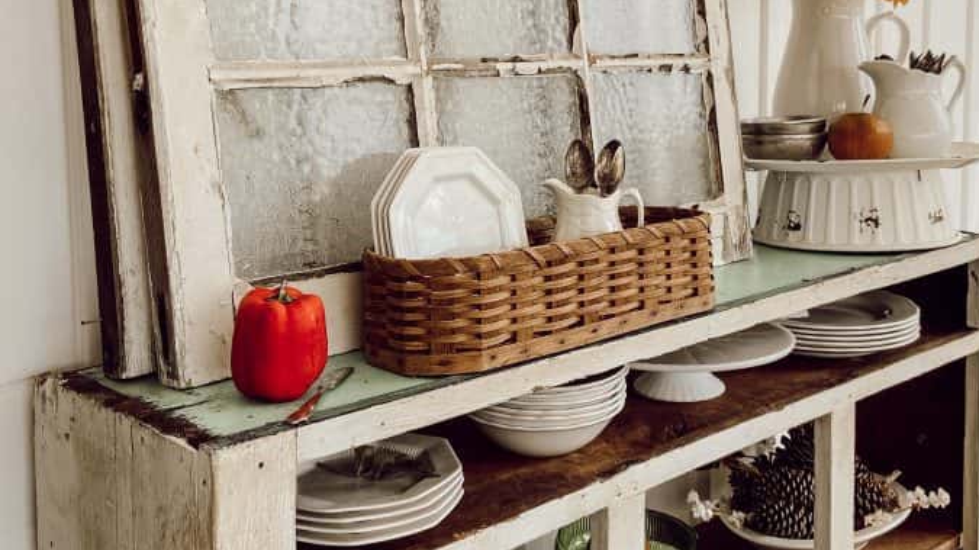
| distance camera to the white cake stand at (x=708, y=360) | 210 centimeters |
| depth at the woven wicker basket | 173 centimeters |
| spatial distance the white cake stand at (x=708, y=360) to the woven wicker basket at (x=534, y=296) | 44 centimeters |
